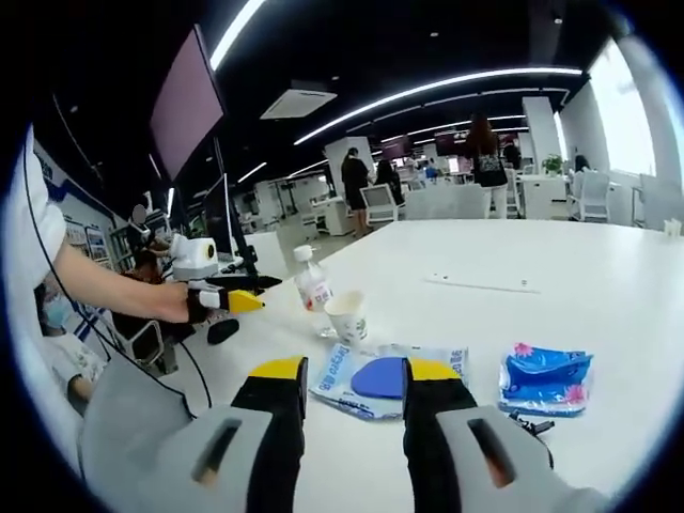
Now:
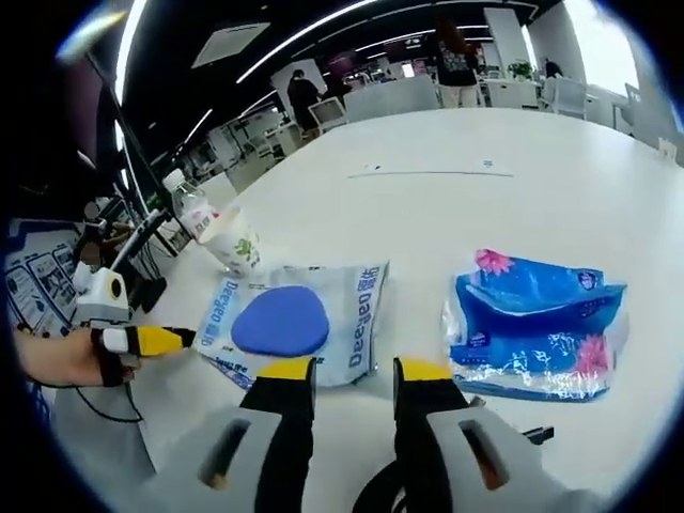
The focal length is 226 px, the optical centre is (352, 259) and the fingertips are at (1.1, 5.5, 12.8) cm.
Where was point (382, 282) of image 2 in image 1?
[465, 359]
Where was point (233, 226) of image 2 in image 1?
[359, 309]
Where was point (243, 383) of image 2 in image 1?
[366, 416]
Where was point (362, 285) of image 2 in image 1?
[453, 360]
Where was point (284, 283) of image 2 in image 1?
[392, 354]
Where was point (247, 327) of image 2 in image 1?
[364, 380]
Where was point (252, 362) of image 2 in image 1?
[373, 404]
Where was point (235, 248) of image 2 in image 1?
[356, 324]
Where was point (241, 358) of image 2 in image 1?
[362, 400]
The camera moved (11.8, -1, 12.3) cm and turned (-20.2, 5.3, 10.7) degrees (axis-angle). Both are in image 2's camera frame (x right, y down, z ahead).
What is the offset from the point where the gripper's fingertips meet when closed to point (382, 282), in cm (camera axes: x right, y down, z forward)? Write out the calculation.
Same point in image 1: (465, 359)
Lens distortion: too large to triangulate
Depth ≈ 17.9 cm
Right of the camera = (x - centre x) * depth / focal length = (382 - 352) * 17.9 / 226 = 2.4 cm
Down from the camera = (y - centre y) * depth / focal length = (282 - 259) * 17.9 / 226 = 1.8 cm
From the fingertips = (right, down, depth) - fingertips = (2.4, 1.8, 17.9) - (1.1, 5.5, 12.8) = (1.3, -3.7, 5.1) cm
Between the fingers? no
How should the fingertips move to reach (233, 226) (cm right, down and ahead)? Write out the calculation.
Same point in image 1: (359, 309)
Lens distortion: too large to triangulate
Depth ≈ 23.3 cm
Right of the camera ≈ -13.7 cm
Down from the camera ≈ -3.9 cm
From the fingertips = (right, down, depth) - fingertips = (-13.7, -3.9, 23.3) - (1.1, 5.5, 12.8) = (-14.8, -9.4, 10.5) cm
Between the fingers? no
